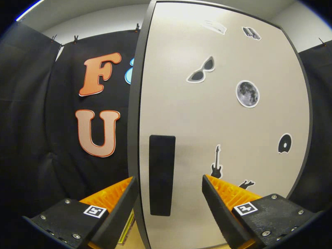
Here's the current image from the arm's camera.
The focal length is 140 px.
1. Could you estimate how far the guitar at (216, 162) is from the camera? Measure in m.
Close to 0.187 metres.
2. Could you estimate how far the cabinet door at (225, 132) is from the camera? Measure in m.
Close to 0.186 metres.
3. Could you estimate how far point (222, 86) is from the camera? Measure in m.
Close to 0.184 metres.
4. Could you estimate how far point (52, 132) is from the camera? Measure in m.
Close to 0.702 metres.
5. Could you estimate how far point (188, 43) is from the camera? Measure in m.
Close to 0.185 metres.
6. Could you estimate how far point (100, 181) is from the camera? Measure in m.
Close to 0.738 metres.
